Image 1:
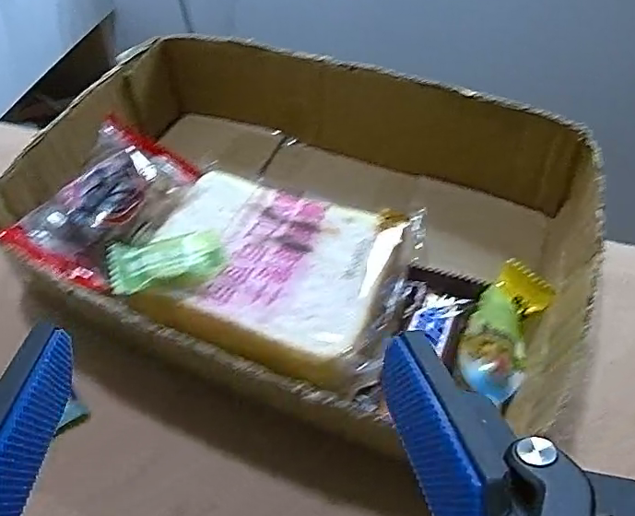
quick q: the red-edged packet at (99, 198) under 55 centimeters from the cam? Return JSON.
{"answer": true}
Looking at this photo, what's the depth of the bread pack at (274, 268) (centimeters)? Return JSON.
{"answer_cm": 23.4}
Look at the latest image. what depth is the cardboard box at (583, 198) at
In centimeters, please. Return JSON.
{"answer_cm": 25.2}
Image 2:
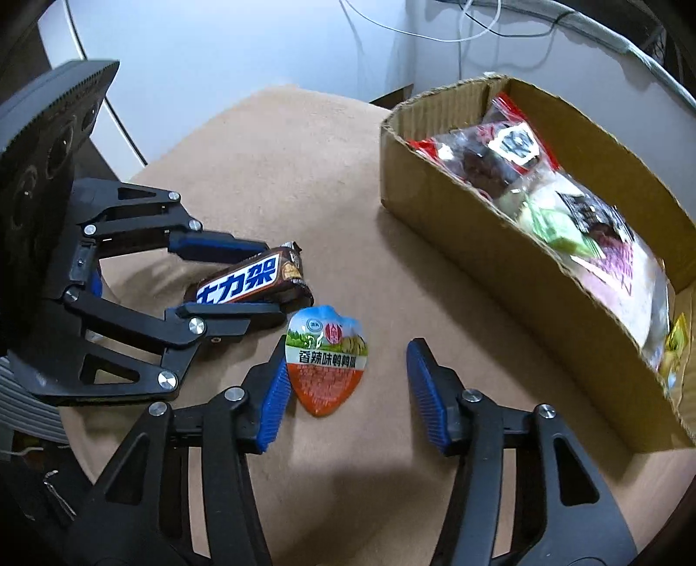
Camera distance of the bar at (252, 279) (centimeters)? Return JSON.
{"answer_cm": 12.9}
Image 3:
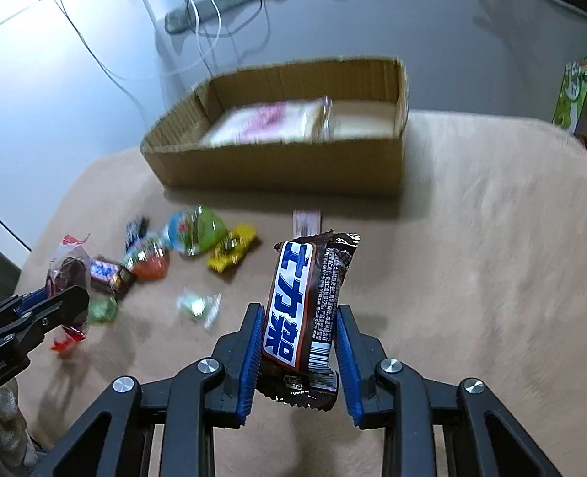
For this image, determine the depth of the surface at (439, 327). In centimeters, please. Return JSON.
{"answer_cm": 15.5}
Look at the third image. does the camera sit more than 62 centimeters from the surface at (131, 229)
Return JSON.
{"answer": false}
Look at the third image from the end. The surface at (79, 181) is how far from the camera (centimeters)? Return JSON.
{"answer_cm": 23.3}
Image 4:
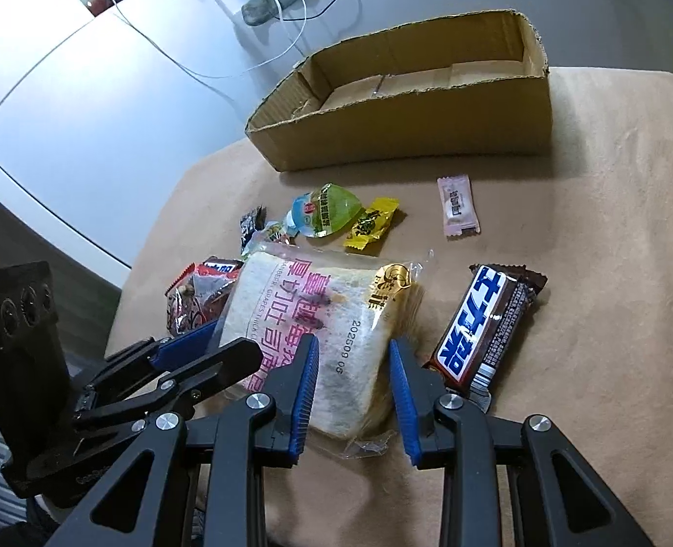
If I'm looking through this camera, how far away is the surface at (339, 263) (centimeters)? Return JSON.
{"answer_cm": 14.5}
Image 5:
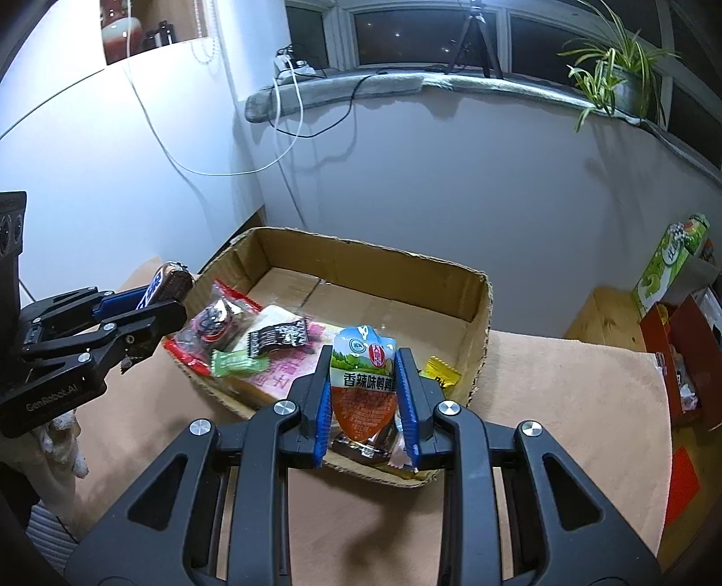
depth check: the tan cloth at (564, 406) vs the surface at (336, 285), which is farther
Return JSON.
{"answer": "surface at (336, 285)"}
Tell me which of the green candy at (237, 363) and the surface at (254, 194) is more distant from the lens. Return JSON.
{"answer": "surface at (254, 194)"}
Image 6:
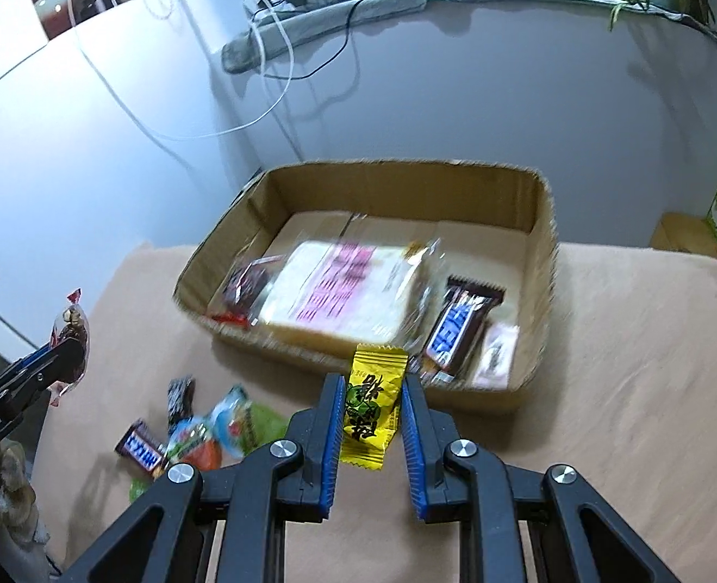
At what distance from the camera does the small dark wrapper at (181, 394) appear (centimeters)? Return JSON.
{"answer_cm": 24.5}
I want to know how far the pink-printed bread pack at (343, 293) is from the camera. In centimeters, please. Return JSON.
{"answer_cm": 21.5}
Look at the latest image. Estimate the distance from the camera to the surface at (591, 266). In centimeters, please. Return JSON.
{"answer_cm": 22.5}
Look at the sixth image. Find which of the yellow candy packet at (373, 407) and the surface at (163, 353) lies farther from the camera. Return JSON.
{"answer": "surface at (163, 353)"}
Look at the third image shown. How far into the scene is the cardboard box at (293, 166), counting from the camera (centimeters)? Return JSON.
{"answer_cm": 21.8}
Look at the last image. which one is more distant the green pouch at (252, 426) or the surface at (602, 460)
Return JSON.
{"answer": "green pouch at (252, 426)"}
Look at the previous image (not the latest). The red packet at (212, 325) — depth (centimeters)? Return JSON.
{"answer_cm": 20.5}
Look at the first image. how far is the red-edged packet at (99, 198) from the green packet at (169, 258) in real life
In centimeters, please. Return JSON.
{"answer_cm": 4.1}
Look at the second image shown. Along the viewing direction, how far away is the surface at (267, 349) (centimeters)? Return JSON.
{"answer_cm": 12.9}
